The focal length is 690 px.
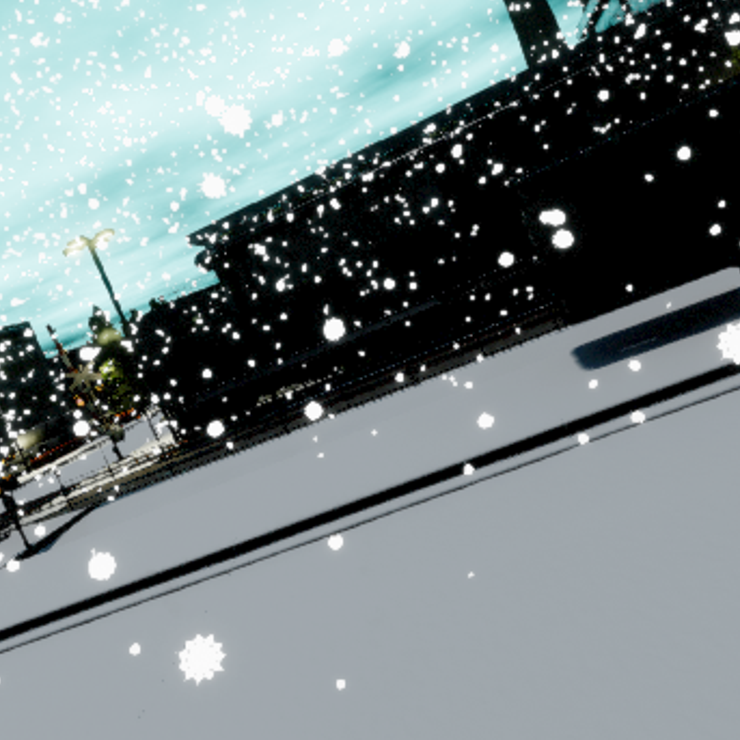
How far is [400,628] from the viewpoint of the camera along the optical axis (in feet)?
22.5

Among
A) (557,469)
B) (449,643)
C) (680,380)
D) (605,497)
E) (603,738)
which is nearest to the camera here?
(603,738)

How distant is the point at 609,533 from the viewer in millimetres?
7118

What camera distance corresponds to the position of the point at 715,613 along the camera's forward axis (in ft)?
17.4

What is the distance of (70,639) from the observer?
10.5 m

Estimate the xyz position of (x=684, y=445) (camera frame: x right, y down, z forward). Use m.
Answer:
(3.67, 0.88, 8.55)

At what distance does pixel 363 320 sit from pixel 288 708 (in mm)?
19679

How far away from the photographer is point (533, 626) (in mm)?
6037

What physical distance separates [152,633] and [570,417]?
22.0 ft

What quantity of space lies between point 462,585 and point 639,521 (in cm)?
186

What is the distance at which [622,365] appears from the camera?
12.2 m

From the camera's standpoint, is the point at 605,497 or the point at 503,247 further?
the point at 503,247

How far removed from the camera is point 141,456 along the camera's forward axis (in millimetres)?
29986

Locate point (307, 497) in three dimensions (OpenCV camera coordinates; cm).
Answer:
(-115, 222, 1207)

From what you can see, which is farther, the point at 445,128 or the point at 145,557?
the point at 445,128

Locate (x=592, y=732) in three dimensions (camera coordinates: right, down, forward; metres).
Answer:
(1.39, 2.31, 4.60)

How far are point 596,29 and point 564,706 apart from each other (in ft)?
201

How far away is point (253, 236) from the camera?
41724mm

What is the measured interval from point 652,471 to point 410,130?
35.2 m

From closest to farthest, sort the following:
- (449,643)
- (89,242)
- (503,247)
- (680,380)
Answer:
(449,643)
(680,380)
(503,247)
(89,242)

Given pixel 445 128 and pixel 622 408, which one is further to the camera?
pixel 445 128

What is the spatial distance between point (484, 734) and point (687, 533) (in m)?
2.80

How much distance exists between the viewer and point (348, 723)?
566cm
